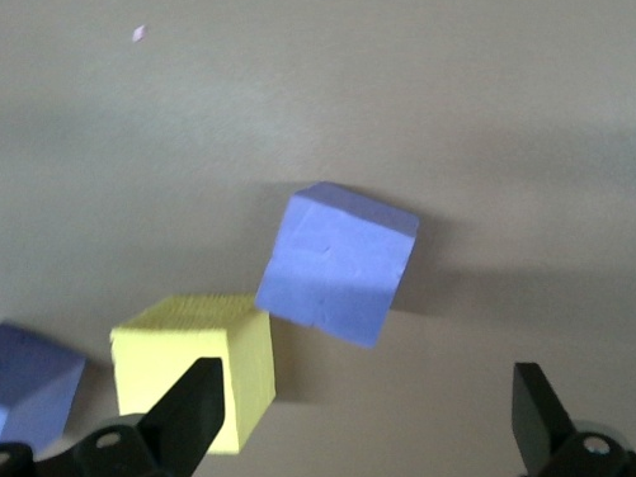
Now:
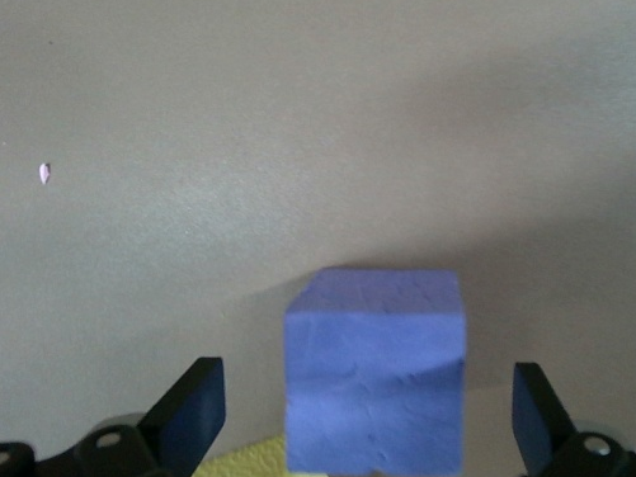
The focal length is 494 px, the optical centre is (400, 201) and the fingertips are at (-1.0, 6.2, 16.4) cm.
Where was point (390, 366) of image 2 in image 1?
[352, 257]
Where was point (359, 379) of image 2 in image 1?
[328, 259]
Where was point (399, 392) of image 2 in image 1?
[351, 277]
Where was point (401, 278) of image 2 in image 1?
[380, 207]
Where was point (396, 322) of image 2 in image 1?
[367, 228]
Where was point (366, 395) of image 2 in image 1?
[328, 271]
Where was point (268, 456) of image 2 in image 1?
[235, 301]
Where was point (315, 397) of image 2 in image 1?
[292, 260]
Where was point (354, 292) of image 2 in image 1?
[344, 202]
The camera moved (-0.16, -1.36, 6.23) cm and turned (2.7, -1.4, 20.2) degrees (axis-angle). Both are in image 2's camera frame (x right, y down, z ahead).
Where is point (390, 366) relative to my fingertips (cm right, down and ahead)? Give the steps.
Same point in image 1: (352, 257)
Lens distortion: small
Without the rotation = (352, 257) rotated by (-2.7, 1.4, -20.2) degrees = (390, 291)
Shift in y = 291 - 366 = -75 px
Pixels from centre = 291 - 201 = 90 px
Depth = (focal length · move down - pixels from centre · move ahead) / shift = (494 · (-1.36) - 90 · 6.23) / (-75) = (-671.84 - 560.7) / (-75) = -1232.54 / (-75) = 16.4 cm
Right of the camera = (x - centre x) · depth / focal length = (390 - 400) · 16.4 / 494 = -0.3 cm
Down from the camera = (y - centre y) · depth / focal length = (366 - 201) · 16.4 / 494 = 5.5 cm
From the fingertips = (right, down, depth) - fingertips = (-0.3, 5.5, 16.4) - (-1.0, 6.2, 16.4) = (0.7, -0.7, 0.0) cm
Between the fingers? yes
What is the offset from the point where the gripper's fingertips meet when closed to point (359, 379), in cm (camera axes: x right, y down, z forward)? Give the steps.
Same point in image 1: (328, 259)
Lens distortion: small
Without the rotation = (328, 259) rotated by (-2.7, 1.4, -20.2) degrees = (368, 301)
Shift in y = 301 - 379 = -78 px
Pixels from centre = 301 - 201 = 100 px
Depth = (focal length · move down - pixels from centre · move ahead) / shift = (494 · (-1.36) - 100 · 6.23) / (-78) = (-671.84 - 623) / (-78) = -1294.84 / (-78) = 16.6 cm
Right of the camera = (x - centre x) · depth / focal length = (359 - 400) · 16.6 / 494 = -1.4 cm
Down from the camera = (y - centre y) · depth / focal length = (379 - 201) · 16.6 / 494 = 6.0 cm
From the fingertips = (right, down, depth) - fingertips = (-1.4, 6.0, 16.6) - (-1.0, 6.2, 16.4) = (-0.4, -0.2, 0.2) cm
Between the fingers? yes
